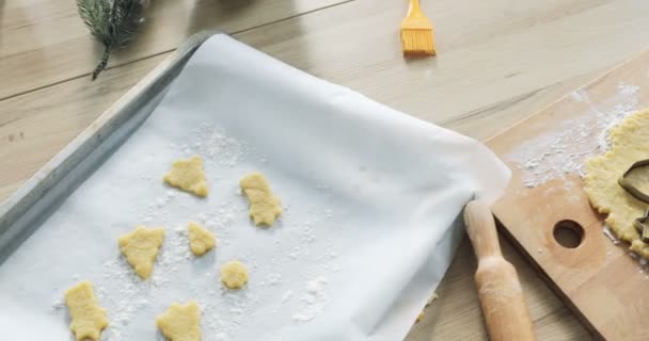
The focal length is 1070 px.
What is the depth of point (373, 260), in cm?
115.2
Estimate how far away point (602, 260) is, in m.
1.133
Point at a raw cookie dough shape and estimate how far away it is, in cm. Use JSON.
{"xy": [142, 248], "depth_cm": 116.0}
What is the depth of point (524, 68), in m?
1.305
